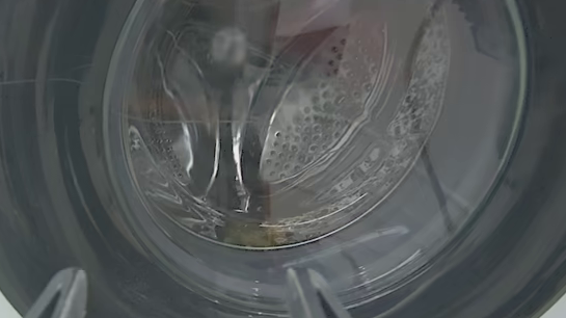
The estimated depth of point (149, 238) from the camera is 37 cm.
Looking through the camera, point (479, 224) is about 43 cm away.
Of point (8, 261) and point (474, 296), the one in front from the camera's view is point (8, 261).
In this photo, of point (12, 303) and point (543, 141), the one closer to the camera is point (12, 303).
